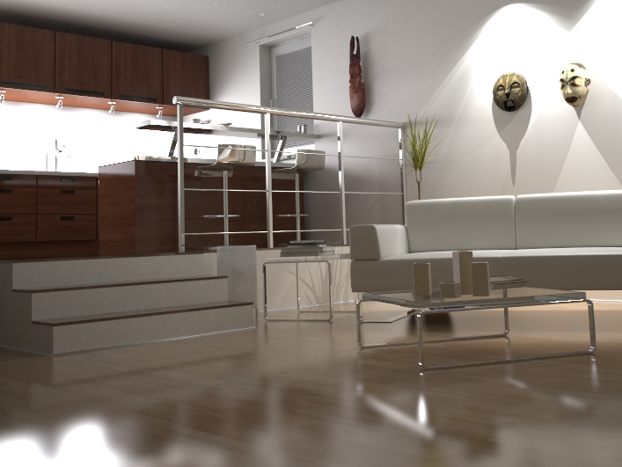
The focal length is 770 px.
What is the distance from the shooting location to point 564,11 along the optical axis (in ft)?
18.1

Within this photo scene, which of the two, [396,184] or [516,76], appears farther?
[396,184]

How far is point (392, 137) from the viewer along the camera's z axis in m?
6.83

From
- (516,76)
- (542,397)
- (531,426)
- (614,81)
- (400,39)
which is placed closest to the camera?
(531,426)

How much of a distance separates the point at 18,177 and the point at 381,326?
4516 mm

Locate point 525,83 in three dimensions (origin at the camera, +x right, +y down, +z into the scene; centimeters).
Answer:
(165, -114, 576)

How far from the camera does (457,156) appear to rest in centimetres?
630

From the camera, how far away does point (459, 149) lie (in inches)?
247

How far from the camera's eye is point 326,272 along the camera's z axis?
605cm

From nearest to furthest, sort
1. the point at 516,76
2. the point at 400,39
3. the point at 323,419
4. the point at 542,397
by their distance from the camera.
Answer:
1. the point at 323,419
2. the point at 542,397
3. the point at 516,76
4. the point at 400,39

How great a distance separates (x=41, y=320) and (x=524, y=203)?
9.46ft

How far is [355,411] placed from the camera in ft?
7.71

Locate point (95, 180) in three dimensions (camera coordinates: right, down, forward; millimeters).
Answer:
(-2202, -550, 7972)

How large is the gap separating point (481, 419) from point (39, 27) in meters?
7.22

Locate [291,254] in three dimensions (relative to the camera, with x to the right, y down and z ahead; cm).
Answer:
(-12, 13, 503)

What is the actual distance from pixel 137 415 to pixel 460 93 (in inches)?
179

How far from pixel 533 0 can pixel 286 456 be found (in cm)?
478

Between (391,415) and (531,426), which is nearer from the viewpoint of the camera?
(531,426)

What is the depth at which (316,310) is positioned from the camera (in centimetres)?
545

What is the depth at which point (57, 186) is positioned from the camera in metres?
7.71

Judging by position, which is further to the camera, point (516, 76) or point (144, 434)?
point (516, 76)

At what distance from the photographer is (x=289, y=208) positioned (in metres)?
7.49

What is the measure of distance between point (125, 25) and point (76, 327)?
4.96m
